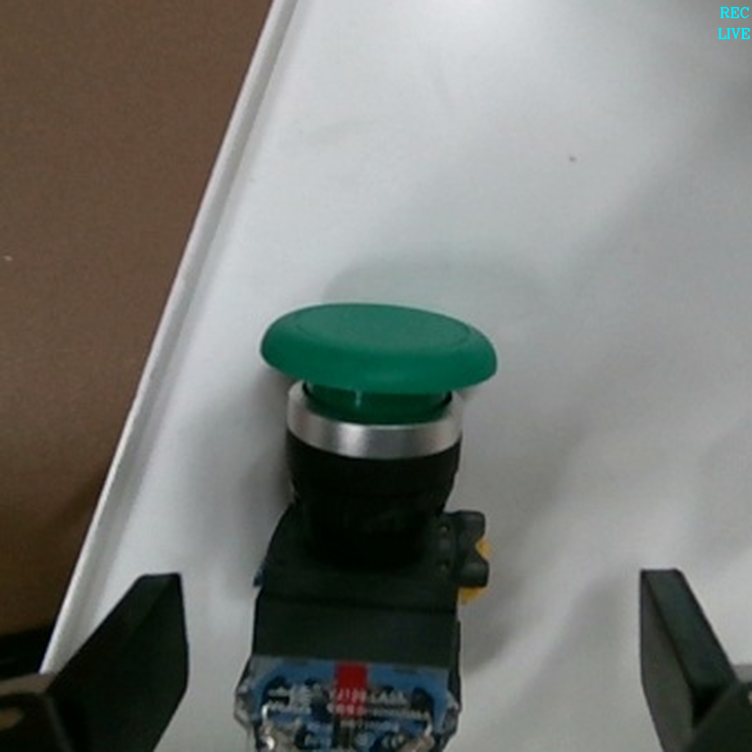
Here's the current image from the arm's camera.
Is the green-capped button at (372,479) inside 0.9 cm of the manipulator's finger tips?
No

